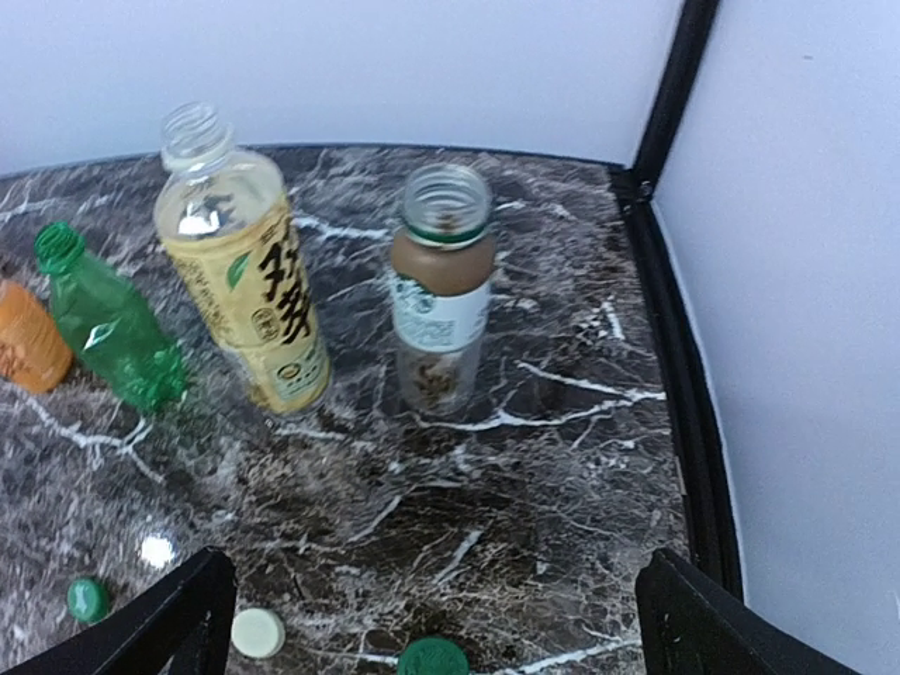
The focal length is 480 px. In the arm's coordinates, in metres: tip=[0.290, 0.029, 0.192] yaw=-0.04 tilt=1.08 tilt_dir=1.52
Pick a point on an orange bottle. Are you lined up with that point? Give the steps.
Orange bottle: pixel (35, 357)
Where the gripper would land, going straight down: (430, 621)
Error right in the picture ≈ -0.314 m
Error up in the picture ≈ 0.145 m
Picture right, in the arm's axes = (cos(yaw), sin(yaw)) = (cos(-0.04), sin(-0.04)) = (0.999, -0.040)
Picture up, in the arm's axes = (-sin(yaw), cos(yaw)) = (0.040, 0.999)
Move = error right · picture right + error up · picture up = -0.314 · (0.999, -0.040) + 0.145 · (0.040, 0.999) = (-0.308, 0.157) m
Target = tip + move = (0.290, 0.029) + (-0.308, 0.157) = (-0.018, 0.186) m
Distance to move = √((-0.308)² + 0.157²) = 0.346 m
Lined up (within 0.02 m)? 0.346 ≥ 0.02, so no
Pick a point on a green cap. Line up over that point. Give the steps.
Green cap: pixel (429, 654)
Where the gripper would land, going straight down: (430, 621)
Error right in the picture ≈ 0.000 m
Error up in the picture ≈ -0.020 m
Picture right, in the arm's axes = (cos(yaw), sin(yaw)) = (cos(-0.04), sin(-0.04)) = (0.999, -0.040)
Picture up, in the arm's axes = (-sin(yaw), cos(yaw)) = (0.040, 0.999)
Move = error right · picture right + error up · picture up = 0.000 · (0.999, -0.040) + (-0.020) · (0.040, 0.999) = (-0.001, -0.020) m
Target = tip + move = (0.290, 0.029) + (-0.001, -0.020) = (0.289, 0.009) m
Distance to move = √((-0.001)² + (-0.020)²) = 0.02002 m
Lined up before the move (within 0.02 m)? 0.02002 ≥ 0.02, so no
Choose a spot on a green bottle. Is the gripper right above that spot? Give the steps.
Green bottle: pixel (107, 324)
Where the gripper would land, going straight down: (430, 621)
Error right in the picture ≈ -0.192 m
Error up in the picture ≈ 0.133 m
Picture right, in the arm's axes = (cos(yaw), sin(yaw)) = (cos(-0.04), sin(-0.04)) = (0.999, -0.040)
Picture up, in the arm's axes = (-sin(yaw), cos(yaw)) = (0.040, 0.999)
Move = error right · picture right + error up · picture up = -0.192 · (0.999, -0.040) + 0.133 · (0.040, 0.999) = (-0.186, 0.141) m
Target = tip + move = (0.290, 0.029) + (-0.186, 0.141) = (0.104, 0.170) m
Distance to move = √((-0.186)² + 0.141²) = 0.233 m
Lined up (within 0.02 m)? 0.233 ≥ 0.02, so no
